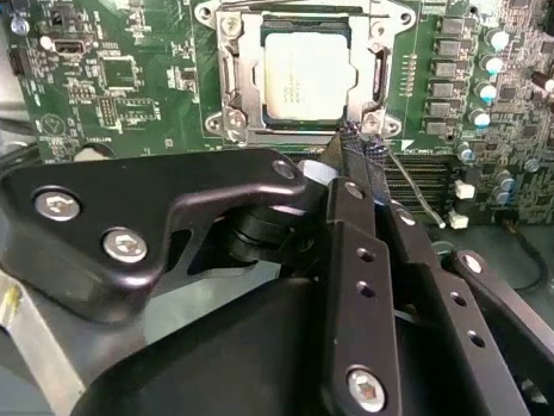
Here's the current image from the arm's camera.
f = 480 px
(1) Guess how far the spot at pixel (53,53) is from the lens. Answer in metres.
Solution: 0.234 metres
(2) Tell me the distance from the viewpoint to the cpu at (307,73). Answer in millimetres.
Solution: 224 millimetres
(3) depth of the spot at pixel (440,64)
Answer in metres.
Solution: 0.220 metres
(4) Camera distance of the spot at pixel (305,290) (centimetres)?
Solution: 8.7 centimetres
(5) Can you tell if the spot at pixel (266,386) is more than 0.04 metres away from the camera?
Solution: yep
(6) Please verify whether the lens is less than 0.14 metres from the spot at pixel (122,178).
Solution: yep
